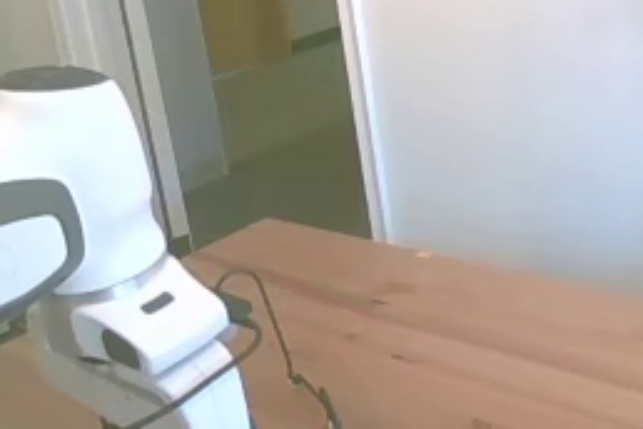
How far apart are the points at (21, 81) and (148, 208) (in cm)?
11.1
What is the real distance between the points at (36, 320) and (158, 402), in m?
0.14
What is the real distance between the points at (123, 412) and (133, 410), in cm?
1.6
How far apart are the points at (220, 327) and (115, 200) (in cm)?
10.3
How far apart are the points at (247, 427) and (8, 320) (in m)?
0.17
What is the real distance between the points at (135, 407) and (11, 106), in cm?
22.2
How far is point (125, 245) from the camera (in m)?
0.61
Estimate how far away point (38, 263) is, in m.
0.55
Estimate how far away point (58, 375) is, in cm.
71.3
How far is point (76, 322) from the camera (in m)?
0.61
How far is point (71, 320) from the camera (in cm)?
61.1
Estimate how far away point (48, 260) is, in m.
0.55
